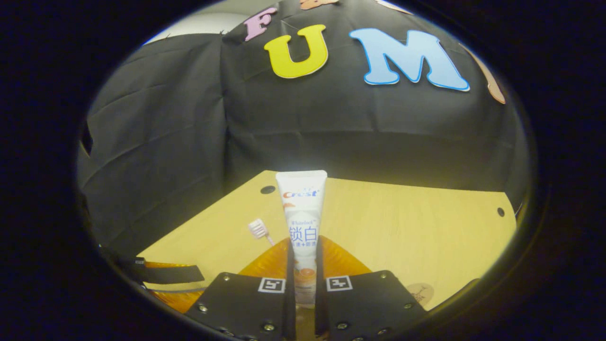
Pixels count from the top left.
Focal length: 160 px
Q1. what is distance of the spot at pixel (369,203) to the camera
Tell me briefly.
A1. Around 38.0 cm.

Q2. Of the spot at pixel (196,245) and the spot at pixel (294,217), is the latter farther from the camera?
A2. no

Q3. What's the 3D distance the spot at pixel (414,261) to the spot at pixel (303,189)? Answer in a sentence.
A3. That's roughly 27.0 cm.

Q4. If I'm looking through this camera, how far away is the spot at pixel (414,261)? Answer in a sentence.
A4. That's 17.6 cm.

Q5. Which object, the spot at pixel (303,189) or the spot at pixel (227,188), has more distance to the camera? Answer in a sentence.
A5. The spot at pixel (227,188) is more distant.

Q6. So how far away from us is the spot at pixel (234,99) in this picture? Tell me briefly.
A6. 72.8 cm, roughly.

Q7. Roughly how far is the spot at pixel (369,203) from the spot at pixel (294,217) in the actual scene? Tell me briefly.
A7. Somewhere around 33.1 cm.

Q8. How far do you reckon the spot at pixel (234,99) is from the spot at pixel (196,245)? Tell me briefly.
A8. Straight line: 85.4 cm.

